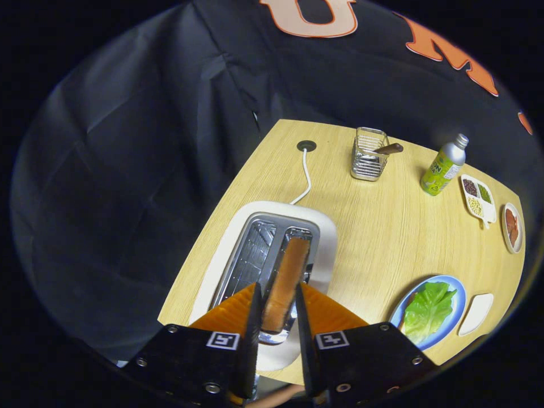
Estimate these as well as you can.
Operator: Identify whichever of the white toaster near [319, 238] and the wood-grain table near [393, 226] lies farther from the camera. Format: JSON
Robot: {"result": "wood-grain table"}
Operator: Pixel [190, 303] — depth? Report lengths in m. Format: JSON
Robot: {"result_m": 0.309}
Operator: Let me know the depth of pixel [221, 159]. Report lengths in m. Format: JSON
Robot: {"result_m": 0.845}
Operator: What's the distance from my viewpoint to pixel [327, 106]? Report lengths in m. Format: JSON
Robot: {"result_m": 0.630}
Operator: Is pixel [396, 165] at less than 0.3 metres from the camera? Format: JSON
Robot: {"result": false}
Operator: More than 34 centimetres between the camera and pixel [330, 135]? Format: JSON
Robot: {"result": true}
